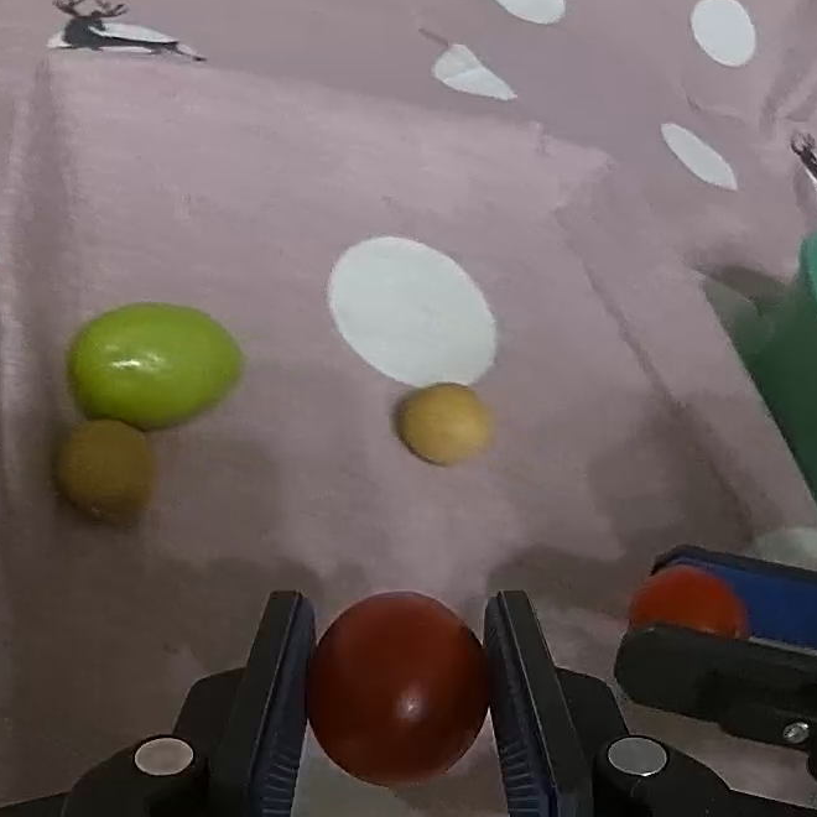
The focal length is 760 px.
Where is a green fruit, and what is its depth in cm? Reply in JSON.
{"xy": [144, 365], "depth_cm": 18.9}
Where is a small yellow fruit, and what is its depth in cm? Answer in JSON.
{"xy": [446, 421], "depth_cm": 23.6}
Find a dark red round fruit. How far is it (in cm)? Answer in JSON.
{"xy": [397, 683], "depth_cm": 10.3}
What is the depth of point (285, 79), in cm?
29.3
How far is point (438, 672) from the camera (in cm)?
10.4
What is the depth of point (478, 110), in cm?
34.4
